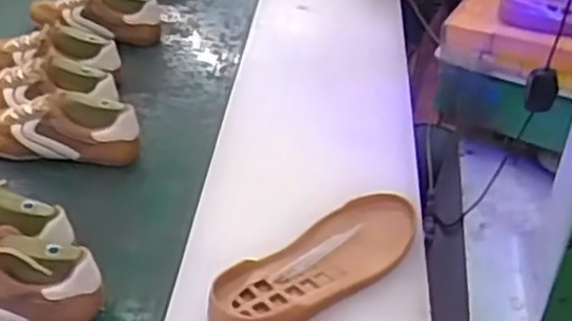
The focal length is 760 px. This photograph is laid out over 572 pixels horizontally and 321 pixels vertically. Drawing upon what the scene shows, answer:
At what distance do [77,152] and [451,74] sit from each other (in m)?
0.512

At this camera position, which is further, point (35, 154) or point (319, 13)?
point (319, 13)

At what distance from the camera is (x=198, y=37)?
131.5cm

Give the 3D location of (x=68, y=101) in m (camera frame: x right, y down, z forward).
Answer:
(-0.281, -0.076, 0.959)

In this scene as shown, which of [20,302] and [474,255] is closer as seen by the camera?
[20,302]

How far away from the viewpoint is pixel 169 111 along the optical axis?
3.620 feet

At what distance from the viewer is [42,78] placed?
1.030 metres

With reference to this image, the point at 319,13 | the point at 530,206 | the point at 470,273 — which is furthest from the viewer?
the point at 319,13

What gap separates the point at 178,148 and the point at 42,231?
0.944 ft

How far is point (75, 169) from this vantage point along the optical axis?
0.991 meters

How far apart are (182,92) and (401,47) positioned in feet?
1.256

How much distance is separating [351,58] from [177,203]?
0.441 m

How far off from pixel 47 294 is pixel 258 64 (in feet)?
1.875

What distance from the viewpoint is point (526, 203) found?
1040 millimetres

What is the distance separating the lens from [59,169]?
0.985 metres

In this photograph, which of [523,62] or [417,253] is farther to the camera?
[523,62]

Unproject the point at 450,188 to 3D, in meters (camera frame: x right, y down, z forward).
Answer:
(0.263, 0.045, 1.241)

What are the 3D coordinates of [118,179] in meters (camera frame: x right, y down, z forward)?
(-0.223, 0.025, 0.989)

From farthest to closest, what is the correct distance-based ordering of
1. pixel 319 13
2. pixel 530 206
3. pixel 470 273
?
pixel 319 13 → pixel 530 206 → pixel 470 273

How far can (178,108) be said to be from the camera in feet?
3.636

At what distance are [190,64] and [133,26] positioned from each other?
138mm

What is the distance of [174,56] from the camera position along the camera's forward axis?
4.096ft

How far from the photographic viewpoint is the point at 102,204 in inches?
37.98
